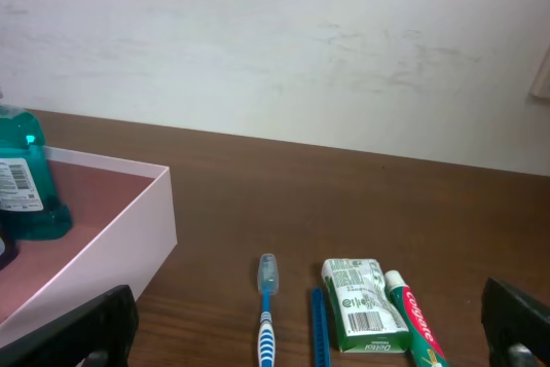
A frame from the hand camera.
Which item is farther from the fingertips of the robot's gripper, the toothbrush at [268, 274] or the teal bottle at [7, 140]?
The teal bottle.
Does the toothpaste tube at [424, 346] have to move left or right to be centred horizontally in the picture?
Left.
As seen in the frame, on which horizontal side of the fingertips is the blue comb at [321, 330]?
Right.
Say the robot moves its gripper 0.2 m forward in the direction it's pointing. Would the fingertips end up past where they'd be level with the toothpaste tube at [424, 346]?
Yes.
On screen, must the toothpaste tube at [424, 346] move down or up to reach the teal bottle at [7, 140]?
Up.
